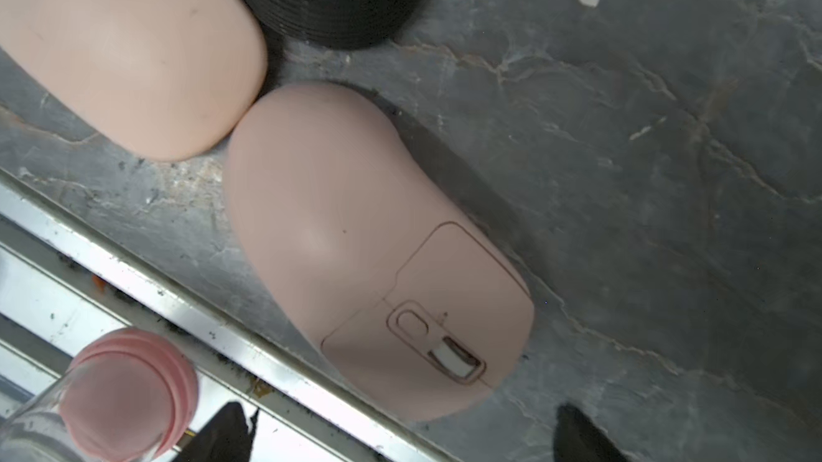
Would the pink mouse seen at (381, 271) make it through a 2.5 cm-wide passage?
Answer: No
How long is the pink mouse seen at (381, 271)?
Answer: 10.9 cm
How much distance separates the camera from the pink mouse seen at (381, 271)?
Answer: 11.1 cm
